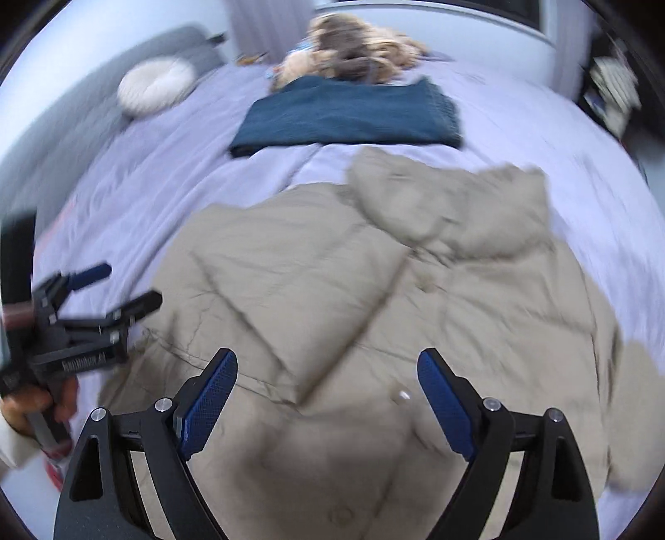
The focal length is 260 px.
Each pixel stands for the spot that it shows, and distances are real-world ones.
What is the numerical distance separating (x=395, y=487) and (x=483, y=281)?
0.179 m

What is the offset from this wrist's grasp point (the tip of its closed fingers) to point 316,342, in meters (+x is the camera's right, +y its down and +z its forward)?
(-0.008, 0.006, 0.052)

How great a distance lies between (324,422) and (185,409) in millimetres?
119

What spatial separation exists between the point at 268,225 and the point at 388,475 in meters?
0.243

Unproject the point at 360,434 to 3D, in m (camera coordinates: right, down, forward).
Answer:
(0.024, 0.102, 0.152)

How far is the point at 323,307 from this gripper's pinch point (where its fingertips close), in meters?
0.072

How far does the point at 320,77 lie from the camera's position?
0.432 meters

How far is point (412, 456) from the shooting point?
138mm

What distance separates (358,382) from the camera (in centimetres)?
18.4

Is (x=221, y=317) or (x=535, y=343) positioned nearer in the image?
(x=535, y=343)

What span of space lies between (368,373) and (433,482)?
3.95 inches

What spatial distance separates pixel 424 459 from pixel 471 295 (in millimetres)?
138

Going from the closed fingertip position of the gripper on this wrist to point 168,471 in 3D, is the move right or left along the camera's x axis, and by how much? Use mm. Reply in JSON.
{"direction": "left", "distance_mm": 41}

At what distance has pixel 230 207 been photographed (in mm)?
280

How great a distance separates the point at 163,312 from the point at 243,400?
13.4 cm

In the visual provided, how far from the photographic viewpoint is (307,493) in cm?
12.8

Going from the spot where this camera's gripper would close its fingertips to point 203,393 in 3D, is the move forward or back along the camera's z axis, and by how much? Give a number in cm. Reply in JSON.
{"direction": "back", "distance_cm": 5.0}

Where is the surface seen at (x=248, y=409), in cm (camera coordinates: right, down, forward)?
(-5.9, 9.6, 17.4)

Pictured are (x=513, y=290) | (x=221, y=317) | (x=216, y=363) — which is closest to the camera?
(x=216, y=363)

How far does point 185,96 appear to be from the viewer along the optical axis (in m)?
0.755

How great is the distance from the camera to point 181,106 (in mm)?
730

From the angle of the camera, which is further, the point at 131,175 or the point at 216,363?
the point at 131,175

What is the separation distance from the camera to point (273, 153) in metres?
0.381

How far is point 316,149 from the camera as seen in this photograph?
1.241 feet

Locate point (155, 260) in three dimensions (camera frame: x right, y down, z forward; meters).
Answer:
(-0.237, -0.034, 0.301)

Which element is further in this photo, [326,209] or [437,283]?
[326,209]

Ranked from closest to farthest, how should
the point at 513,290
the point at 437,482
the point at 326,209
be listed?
the point at 437,482 < the point at 513,290 < the point at 326,209
